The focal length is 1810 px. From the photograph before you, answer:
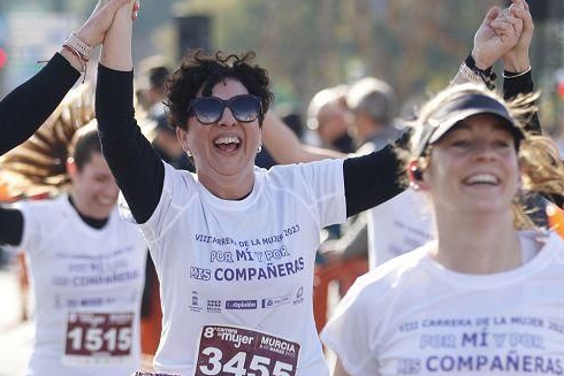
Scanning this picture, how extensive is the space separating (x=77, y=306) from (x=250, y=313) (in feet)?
7.27

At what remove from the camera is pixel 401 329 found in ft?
12.7

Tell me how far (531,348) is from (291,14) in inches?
2059

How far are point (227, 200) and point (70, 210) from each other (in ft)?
7.23

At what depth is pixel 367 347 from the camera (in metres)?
3.95

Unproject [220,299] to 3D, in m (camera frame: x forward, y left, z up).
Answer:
(5.09, 0.17, -0.31)

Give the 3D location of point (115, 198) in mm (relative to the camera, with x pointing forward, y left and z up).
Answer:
(7400, 682, -43)

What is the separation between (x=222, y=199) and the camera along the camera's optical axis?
5.21 meters

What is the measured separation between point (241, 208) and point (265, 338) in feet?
1.25

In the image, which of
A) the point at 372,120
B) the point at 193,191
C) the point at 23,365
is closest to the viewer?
the point at 193,191

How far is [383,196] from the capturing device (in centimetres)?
535

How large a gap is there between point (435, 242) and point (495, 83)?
145 cm

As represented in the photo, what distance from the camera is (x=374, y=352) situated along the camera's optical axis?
394 cm

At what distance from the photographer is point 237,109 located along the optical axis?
17.0 ft

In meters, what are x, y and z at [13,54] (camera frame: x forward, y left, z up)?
(35.80, 5.35, 2.66)

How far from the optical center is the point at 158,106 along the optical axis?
928 cm

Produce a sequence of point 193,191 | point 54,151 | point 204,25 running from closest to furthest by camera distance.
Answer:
point 193,191 → point 54,151 → point 204,25

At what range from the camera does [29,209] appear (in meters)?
7.30

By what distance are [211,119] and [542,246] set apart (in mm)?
1444

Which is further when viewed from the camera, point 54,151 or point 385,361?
point 54,151

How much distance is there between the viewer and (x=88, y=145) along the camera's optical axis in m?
7.22

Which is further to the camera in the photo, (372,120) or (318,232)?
(372,120)
